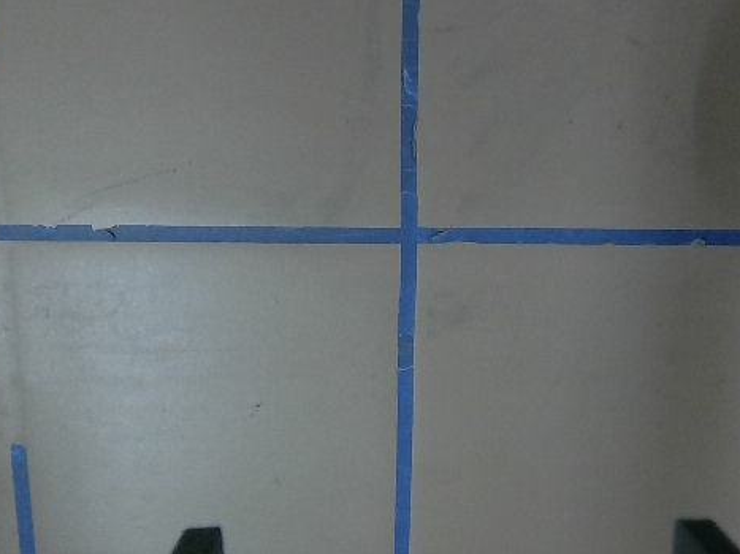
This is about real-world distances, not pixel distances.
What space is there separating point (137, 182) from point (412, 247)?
0.552 ft

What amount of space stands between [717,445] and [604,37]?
0.878ft

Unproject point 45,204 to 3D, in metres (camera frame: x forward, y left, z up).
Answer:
(0.444, 0.193, 0.043)

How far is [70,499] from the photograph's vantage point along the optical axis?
482 mm

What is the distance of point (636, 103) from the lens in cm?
42.8

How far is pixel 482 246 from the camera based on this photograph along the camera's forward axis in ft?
1.462

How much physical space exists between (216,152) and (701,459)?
14.26 inches

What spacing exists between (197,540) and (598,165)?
0.360 metres

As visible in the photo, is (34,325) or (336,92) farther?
(34,325)

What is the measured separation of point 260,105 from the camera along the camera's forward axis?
43.0 centimetres

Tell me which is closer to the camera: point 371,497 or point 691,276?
point 691,276

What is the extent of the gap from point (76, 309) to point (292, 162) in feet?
0.529

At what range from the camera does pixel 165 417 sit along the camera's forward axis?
0.470 meters

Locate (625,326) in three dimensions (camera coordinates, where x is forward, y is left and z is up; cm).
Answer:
(45.5, -15.9, -3.1)

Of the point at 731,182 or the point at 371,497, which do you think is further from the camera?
the point at 371,497

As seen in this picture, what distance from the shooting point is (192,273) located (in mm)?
451

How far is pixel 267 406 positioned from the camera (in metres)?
0.468

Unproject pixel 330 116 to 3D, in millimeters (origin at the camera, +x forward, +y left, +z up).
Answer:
(431, 23, 94)

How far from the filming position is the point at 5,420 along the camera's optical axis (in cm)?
47.2

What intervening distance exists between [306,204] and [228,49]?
99mm

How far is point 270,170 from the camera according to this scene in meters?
0.438
